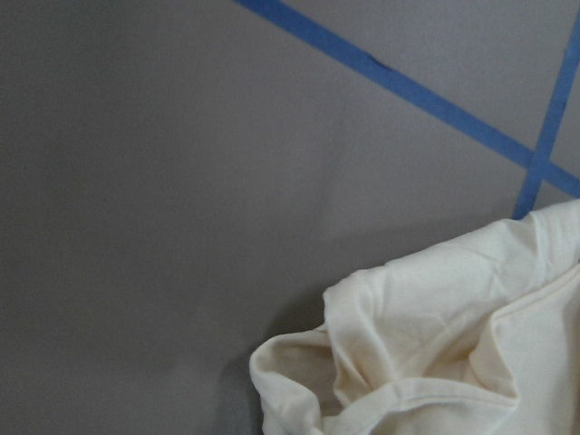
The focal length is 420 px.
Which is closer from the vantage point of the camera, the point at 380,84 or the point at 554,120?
the point at 380,84

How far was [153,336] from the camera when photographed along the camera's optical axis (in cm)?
16.7

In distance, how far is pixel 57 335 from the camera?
0.16 meters

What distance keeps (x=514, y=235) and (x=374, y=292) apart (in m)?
0.08

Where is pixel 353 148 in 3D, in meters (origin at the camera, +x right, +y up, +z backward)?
(0.028, 0.032, -0.189)

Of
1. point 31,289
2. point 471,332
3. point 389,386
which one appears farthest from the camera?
point 471,332

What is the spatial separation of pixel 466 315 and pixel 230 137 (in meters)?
0.14

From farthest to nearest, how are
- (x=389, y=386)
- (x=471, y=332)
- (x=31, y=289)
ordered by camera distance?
(x=471, y=332)
(x=389, y=386)
(x=31, y=289)

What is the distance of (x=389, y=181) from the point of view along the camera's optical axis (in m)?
0.19

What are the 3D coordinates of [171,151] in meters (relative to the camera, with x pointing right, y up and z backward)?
(-0.047, 0.027, -0.168)

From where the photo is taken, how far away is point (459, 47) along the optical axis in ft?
0.67

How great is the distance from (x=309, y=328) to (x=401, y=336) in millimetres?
43

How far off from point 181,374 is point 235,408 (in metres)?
0.03

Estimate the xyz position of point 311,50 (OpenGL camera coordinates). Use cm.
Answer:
(0.9, 7.4, -18.3)

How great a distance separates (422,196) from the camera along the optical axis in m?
0.20

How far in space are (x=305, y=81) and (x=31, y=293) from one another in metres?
0.14

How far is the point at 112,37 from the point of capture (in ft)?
0.53

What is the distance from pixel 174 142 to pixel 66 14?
0.200 feet

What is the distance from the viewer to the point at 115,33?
16.3 cm

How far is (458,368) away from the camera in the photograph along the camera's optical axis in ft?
0.66

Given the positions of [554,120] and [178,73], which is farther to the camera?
[554,120]

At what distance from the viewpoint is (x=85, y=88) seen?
16.0 cm

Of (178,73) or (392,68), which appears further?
(392,68)
